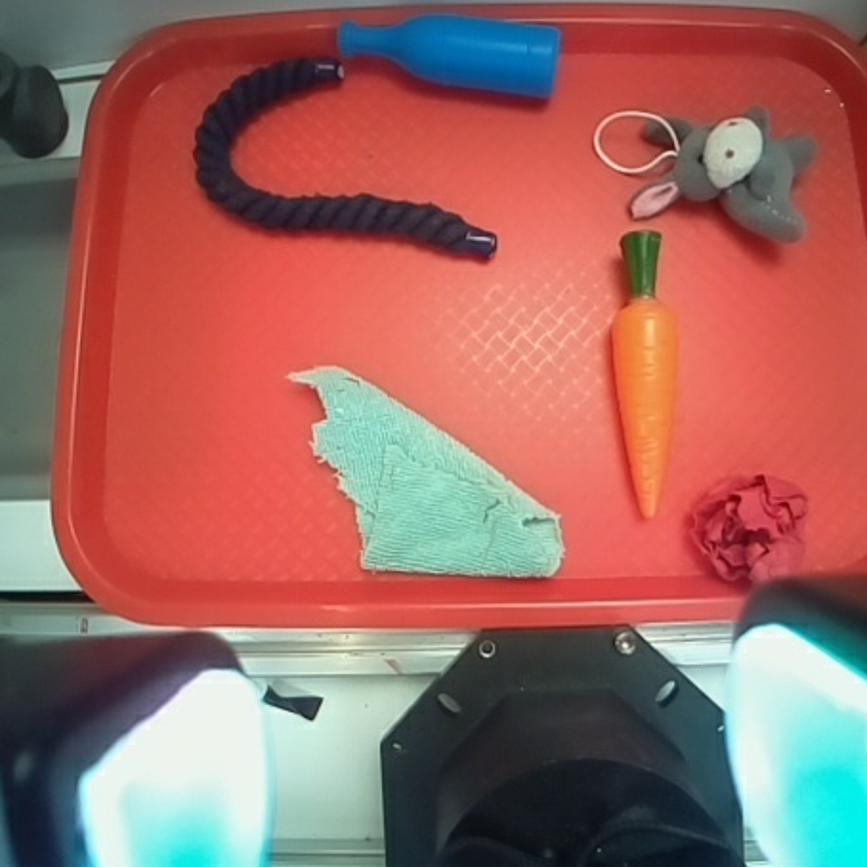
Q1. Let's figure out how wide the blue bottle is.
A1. about 1.3 in

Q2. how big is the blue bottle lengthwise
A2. about 4.3 in

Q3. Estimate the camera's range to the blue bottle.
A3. about 11.5 in

